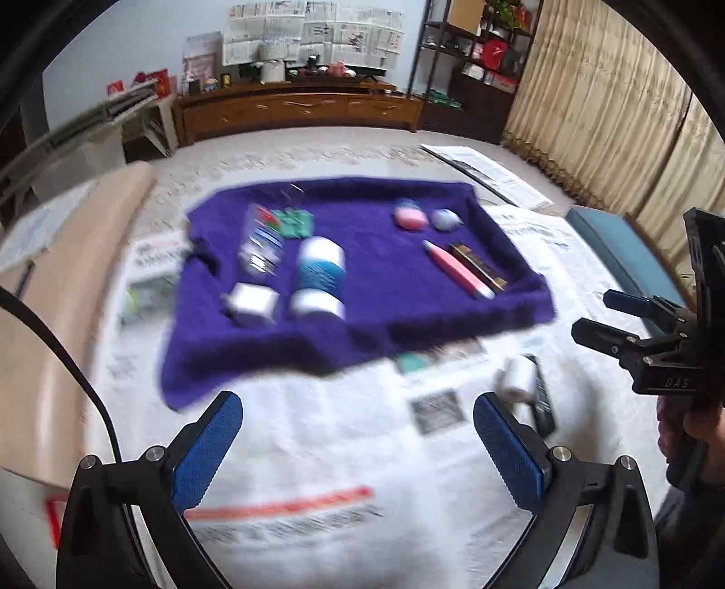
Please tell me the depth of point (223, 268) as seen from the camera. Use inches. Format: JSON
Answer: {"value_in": 9.6}
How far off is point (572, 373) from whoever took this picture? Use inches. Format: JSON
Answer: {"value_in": 9.0}
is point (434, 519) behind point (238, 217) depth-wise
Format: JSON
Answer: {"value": false}
